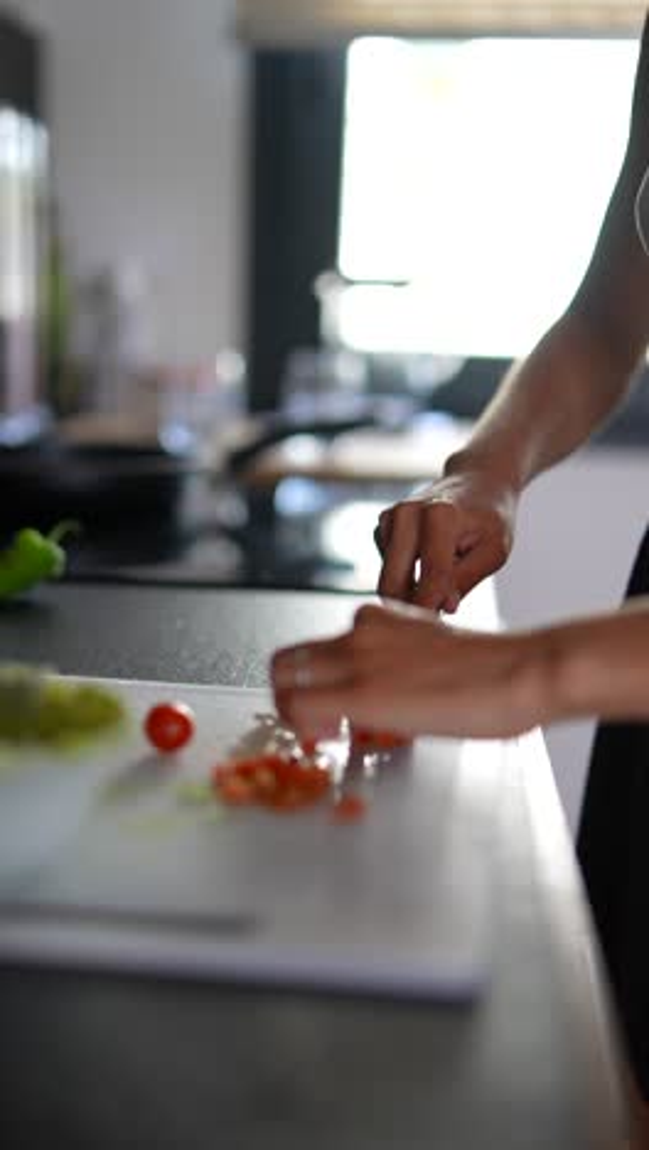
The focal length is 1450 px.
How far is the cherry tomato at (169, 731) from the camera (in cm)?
70.8
